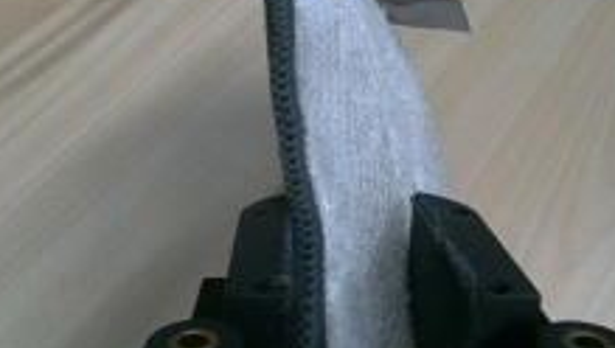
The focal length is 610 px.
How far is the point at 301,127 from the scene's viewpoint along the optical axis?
0.098 meters

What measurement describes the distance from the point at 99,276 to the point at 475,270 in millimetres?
110

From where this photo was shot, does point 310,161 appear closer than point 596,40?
Yes

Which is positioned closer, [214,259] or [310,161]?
[310,161]

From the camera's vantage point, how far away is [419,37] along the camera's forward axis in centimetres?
22.4

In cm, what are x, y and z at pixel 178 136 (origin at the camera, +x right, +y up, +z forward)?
(-3.9, 1.1, 18.3)

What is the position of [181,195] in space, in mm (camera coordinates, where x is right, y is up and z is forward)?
(-36, -6, 173)

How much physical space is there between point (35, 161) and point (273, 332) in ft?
0.394

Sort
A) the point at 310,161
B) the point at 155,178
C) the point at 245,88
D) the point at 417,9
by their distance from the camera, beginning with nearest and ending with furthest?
the point at 310,161, the point at 155,178, the point at 245,88, the point at 417,9

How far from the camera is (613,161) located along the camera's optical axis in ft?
0.700

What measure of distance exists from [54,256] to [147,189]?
3.1 cm

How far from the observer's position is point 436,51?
222 mm

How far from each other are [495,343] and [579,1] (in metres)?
0.220

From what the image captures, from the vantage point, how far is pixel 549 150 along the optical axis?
0.210 m

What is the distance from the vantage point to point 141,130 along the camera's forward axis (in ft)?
0.595

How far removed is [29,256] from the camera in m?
0.156

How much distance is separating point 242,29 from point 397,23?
57 millimetres

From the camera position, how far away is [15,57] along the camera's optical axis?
18.5 cm

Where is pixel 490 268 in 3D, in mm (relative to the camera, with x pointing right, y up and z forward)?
(24, -12, 79)

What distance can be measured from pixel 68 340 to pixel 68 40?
96 mm

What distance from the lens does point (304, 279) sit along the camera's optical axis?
8.5 cm

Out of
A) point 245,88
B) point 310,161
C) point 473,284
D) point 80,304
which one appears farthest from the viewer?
point 245,88
